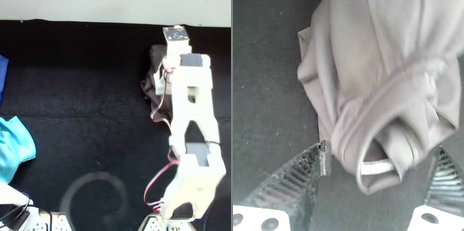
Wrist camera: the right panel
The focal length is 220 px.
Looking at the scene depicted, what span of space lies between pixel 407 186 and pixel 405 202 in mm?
18

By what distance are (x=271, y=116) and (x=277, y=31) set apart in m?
0.08

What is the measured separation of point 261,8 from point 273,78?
5.9 centimetres

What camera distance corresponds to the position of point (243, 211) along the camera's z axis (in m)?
0.08

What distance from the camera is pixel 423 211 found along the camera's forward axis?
8.6cm

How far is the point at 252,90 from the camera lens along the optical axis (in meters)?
0.20

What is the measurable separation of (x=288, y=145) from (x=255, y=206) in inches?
4.75

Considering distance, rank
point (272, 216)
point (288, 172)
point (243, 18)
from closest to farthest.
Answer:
point (272, 216), point (288, 172), point (243, 18)

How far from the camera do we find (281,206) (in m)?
0.09

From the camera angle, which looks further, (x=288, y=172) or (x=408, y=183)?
(x=408, y=183)

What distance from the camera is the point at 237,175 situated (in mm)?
210

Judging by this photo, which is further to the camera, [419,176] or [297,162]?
[419,176]

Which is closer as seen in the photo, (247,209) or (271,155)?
(247,209)

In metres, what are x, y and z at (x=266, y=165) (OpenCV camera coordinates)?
(-0.079, 0.049, 0.209)

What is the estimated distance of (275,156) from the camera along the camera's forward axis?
20.7 centimetres

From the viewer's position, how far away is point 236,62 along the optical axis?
190 mm

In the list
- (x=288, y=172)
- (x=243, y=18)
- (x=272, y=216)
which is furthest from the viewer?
(x=243, y=18)

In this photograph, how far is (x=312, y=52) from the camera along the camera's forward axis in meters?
0.18

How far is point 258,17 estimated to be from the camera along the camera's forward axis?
18.4 cm

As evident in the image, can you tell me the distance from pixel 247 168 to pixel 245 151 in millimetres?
18

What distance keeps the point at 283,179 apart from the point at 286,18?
142mm

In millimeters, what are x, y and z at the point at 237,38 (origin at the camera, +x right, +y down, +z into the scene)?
(-97, -67, 186)

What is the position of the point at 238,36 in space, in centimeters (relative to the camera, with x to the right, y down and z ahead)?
(-9.6, -6.9, 18.6)
